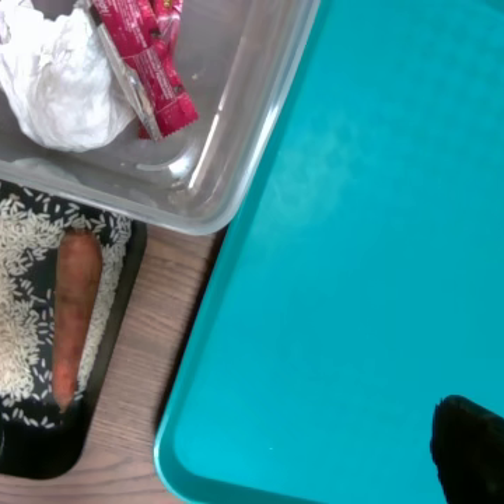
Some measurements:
TCP to the carrot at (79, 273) along tool axis: 17.0 centimetres.
end effector lateral offset to the carrot: Left by 8.4 centimetres.
